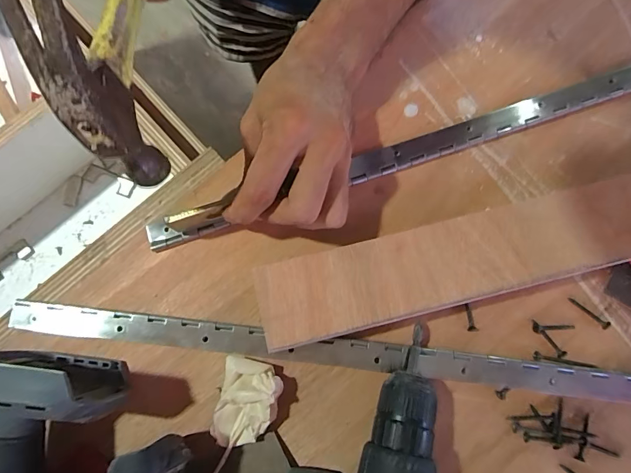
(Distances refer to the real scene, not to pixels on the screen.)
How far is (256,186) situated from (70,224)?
369mm

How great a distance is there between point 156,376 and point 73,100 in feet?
0.644

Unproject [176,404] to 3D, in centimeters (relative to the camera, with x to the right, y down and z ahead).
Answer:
(-10.3, 12.5, 27.7)

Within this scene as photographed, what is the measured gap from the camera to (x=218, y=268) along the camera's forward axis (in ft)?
0.968

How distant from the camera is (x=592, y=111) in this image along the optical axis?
12.42 inches

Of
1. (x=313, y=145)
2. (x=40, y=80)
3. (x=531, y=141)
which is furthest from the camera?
(x=531, y=141)

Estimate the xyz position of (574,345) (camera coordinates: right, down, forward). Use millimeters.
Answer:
(195, 82, 276)

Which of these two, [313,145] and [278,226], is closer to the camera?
[313,145]

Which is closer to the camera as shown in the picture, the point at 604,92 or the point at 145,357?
the point at 145,357

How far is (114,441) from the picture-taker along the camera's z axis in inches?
10.67

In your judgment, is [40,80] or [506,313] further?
[506,313]

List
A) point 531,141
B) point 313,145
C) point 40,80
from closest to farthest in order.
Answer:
point 40,80 < point 313,145 < point 531,141

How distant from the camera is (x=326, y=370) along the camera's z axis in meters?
0.280

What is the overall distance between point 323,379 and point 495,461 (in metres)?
0.137

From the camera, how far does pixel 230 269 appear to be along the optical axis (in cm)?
29.5

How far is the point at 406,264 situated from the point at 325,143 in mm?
102

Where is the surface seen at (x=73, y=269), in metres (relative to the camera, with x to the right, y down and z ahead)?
(-0.188, 0.026, 0.299)

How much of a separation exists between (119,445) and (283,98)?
269mm

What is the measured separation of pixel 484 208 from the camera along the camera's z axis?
0.303m

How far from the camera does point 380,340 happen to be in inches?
10.90

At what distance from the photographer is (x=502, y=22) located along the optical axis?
1.101ft

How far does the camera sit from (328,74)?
27.0 centimetres

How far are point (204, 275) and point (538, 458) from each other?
0.925ft
